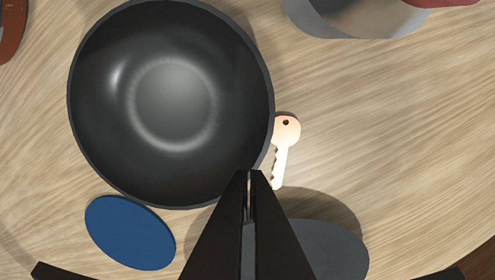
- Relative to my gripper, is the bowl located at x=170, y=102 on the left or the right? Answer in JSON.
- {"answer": "left"}
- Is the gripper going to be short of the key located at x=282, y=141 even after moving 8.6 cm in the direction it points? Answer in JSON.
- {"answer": false}
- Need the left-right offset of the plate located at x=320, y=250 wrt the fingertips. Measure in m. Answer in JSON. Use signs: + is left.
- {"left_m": -0.061}
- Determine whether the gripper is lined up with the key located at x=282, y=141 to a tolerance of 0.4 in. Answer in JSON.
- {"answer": false}
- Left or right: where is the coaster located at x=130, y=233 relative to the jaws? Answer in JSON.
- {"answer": "left"}
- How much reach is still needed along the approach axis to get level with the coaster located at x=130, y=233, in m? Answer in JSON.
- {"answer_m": 0.052}
